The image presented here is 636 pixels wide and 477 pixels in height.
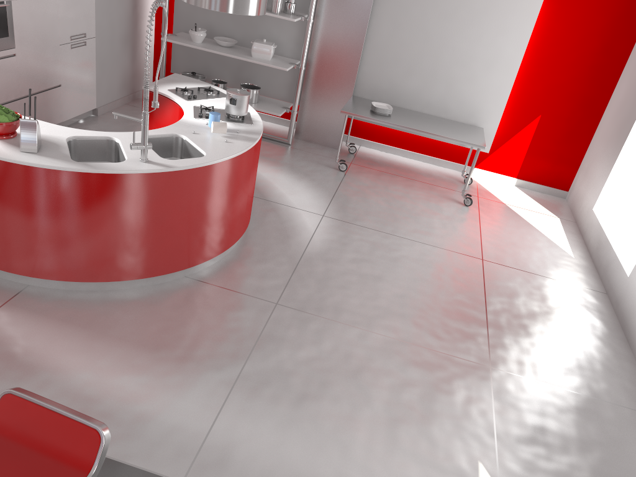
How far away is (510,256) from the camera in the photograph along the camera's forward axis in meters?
5.12

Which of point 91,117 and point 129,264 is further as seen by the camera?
point 91,117

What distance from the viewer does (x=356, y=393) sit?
3230mm

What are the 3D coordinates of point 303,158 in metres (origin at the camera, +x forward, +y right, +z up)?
(6.28, -0.17, 0.91)

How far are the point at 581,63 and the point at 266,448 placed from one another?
17.9 feet

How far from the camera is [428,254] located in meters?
4.86

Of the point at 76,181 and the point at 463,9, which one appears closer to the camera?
the point at 76,181

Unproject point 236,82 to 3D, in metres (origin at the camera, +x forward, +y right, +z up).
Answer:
(6.74, -1.00, 1.90)

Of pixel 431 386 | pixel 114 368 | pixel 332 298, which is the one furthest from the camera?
pixel 332 298

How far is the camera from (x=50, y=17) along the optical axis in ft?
16.6

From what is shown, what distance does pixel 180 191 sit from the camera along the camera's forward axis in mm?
3469

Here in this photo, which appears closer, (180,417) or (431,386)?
(180,417)

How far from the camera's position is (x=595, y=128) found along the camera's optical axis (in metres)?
6.33

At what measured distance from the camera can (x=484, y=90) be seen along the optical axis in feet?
20.1

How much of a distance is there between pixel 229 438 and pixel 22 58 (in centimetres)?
396

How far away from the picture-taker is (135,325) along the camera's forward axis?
11.1ft

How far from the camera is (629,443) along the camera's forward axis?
3.30 metres

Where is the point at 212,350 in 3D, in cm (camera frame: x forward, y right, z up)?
(331, -64, -67)

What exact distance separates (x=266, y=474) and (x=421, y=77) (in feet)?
15.9

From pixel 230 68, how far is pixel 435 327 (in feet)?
14.1

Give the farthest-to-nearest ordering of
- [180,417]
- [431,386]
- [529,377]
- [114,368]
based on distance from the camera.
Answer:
[529,377] > [431,386] > [114,368] > [180,417]

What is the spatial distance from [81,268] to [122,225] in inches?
15.4

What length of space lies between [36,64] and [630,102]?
18.9 feet
